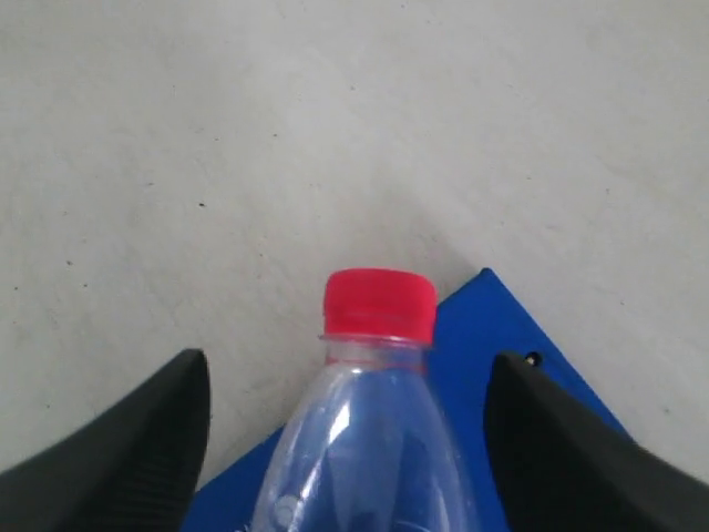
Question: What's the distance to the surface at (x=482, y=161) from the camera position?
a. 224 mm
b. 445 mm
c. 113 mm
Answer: a. 224 mm

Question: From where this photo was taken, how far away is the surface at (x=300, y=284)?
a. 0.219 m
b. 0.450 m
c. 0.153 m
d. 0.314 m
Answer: a. 0.219 m

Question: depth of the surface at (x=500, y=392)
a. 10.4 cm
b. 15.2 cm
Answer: a. 10.4 cm

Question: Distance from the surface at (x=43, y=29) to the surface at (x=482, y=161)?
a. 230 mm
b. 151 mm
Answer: a. 230 mm

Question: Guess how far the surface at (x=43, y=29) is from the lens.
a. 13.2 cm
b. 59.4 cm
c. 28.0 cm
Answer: c. 28.0 cm

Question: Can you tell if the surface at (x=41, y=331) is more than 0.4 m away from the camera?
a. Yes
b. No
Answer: b. No

